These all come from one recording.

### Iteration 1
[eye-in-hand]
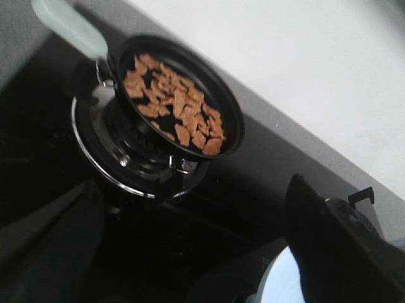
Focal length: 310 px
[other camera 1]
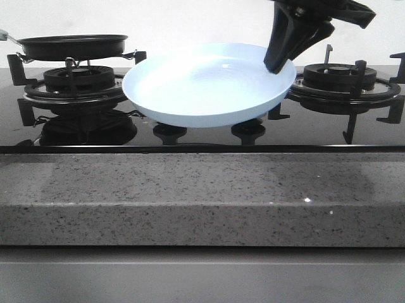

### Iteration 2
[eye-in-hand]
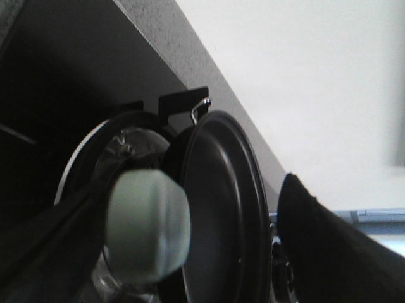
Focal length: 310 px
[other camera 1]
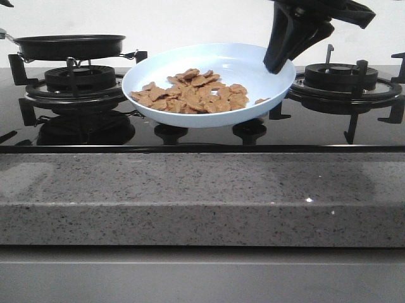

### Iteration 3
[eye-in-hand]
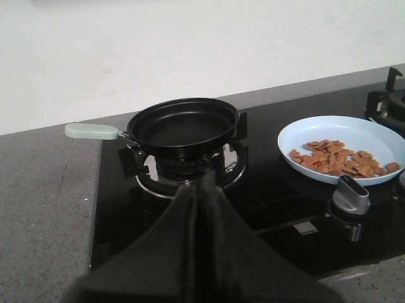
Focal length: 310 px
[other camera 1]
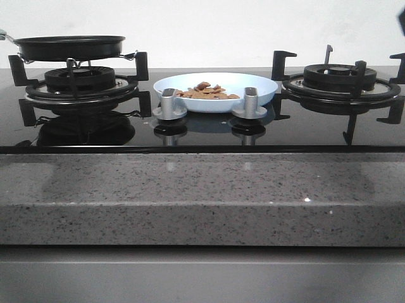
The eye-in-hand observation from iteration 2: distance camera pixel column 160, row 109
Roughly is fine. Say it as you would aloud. Twenty-eight centimetres.
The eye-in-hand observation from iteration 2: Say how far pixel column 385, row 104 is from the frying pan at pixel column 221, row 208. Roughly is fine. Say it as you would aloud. Forty-one centimetres.
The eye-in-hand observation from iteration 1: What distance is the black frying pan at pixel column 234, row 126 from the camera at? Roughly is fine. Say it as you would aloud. Thirty-six centimetres.
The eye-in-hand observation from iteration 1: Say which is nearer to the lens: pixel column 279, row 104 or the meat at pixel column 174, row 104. The meat at pixel column 174, row 104.
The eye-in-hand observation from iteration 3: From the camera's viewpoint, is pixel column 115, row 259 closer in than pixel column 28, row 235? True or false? True.
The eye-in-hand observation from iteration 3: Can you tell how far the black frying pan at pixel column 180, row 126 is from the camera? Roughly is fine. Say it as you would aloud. Fifty centimetres.
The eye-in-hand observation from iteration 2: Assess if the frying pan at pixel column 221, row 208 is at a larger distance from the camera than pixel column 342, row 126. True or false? False.
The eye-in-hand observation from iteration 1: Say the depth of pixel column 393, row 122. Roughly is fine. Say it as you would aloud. Sixty-nine centimetres.
